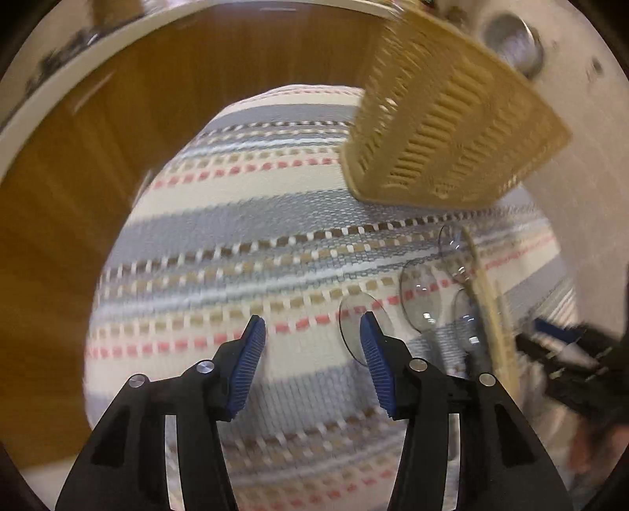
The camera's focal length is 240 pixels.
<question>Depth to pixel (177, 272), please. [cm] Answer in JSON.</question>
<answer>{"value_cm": 14.5}</answer>
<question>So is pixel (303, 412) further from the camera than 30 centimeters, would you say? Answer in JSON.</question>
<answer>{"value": false}</answer>
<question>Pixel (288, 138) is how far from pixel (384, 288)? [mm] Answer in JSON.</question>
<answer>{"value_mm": 159}</answer>
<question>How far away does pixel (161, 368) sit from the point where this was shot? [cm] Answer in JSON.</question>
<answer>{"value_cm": 12.1}</answer>
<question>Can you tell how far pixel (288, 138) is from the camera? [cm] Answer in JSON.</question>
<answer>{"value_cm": 20.7}</answer>
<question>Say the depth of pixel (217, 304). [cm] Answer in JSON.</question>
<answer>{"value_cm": 14.4}</answer>
